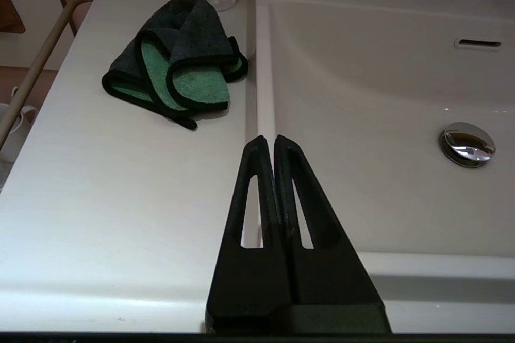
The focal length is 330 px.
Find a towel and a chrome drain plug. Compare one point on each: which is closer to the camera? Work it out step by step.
Towel: pixel (172, 70), depth ≈ 33.7 cm
Chrome drain plug: pixel (466, 142), depth ≈ 43.6 cm
Compare the depths: 33.7 < 43.6
Answer: towel
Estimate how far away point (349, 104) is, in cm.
46.4
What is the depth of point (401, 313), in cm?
26.0
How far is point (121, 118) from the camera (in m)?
0.350
